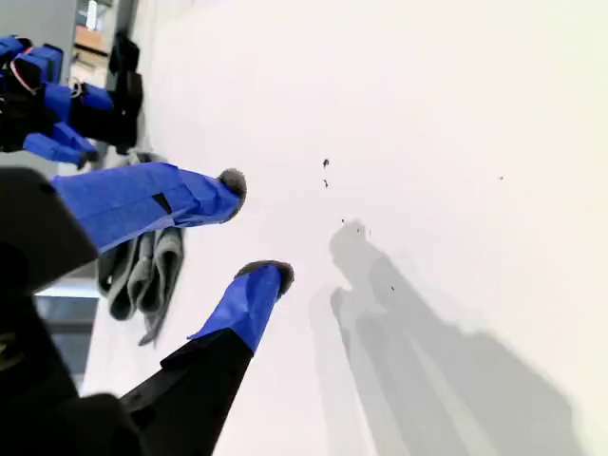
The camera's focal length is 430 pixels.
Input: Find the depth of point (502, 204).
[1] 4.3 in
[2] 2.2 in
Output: [1] 4.3 in
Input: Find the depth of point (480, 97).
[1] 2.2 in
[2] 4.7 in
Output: [2] 4.7 in
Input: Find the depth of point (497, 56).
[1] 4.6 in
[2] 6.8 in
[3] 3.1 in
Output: [1] 4.6 in
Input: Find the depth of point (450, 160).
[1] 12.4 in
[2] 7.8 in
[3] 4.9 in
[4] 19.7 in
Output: [3] 4.9 in
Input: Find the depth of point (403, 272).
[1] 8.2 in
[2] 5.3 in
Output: [2] 5.3 in
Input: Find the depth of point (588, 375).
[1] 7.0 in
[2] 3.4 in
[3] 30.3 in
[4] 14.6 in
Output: [2] 3.4 in
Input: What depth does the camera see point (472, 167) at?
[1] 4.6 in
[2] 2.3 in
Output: [1] 4.6 in
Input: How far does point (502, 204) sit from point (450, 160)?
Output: 0.9 in
